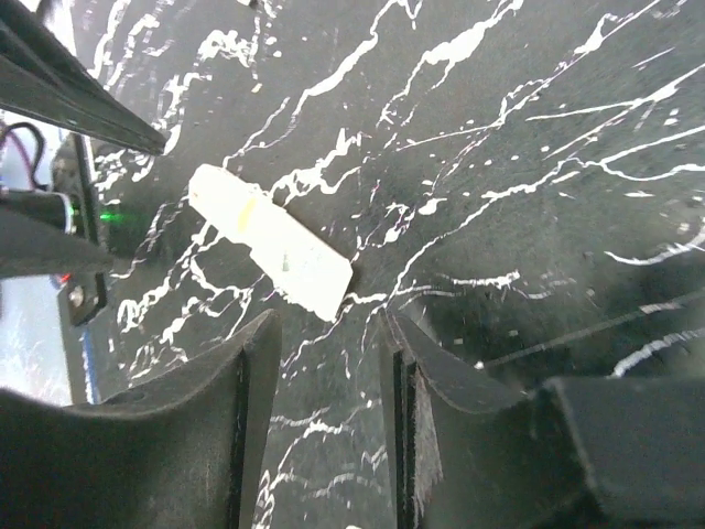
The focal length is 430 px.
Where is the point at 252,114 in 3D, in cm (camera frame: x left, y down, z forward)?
(6.2, -9.6, 26.7)

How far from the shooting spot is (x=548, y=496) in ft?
0.138

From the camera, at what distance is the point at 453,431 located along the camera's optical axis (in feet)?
0.205

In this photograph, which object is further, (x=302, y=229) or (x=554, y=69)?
(x=302, y=229)

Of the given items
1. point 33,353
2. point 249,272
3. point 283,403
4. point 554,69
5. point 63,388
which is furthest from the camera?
point 33,353

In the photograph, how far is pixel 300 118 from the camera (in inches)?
9.47

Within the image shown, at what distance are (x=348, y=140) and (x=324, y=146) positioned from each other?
0.054 ft

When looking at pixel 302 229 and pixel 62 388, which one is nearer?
pixel 302 229

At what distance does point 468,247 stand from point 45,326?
52.5cm

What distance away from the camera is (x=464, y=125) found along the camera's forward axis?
179mm

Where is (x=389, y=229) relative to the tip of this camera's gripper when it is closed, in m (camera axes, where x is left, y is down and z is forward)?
(-0.025, -0.035, 0.052)

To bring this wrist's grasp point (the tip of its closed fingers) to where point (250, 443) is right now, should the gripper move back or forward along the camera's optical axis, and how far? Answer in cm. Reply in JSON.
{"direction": "back", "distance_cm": 4.3}

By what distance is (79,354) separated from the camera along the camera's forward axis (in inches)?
16.84

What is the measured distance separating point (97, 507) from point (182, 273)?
0.929 feet

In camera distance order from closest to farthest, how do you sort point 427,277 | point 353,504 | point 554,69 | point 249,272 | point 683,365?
1. point 683,365
2. point 554,69
3. point 427,277
4. point 353,504
5. point 249,272

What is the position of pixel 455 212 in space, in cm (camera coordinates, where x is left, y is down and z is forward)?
(-4.3, -2.4, 18.1)

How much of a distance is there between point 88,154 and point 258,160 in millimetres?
271

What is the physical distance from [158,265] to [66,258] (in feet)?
0.470

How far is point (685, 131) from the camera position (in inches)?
5.25

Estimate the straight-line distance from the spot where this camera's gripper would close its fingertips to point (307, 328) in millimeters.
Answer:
85

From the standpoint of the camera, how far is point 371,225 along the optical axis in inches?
8.17

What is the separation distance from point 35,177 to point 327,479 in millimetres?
524

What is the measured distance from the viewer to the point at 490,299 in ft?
0.559

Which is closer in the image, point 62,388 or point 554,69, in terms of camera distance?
point 554,69

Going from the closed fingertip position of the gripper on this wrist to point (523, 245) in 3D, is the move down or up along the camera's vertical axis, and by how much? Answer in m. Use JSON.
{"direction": "up", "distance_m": 0.026}

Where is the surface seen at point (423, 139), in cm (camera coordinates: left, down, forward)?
(-3.1, -5.7, 19.1)

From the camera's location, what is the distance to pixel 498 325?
0.551ft
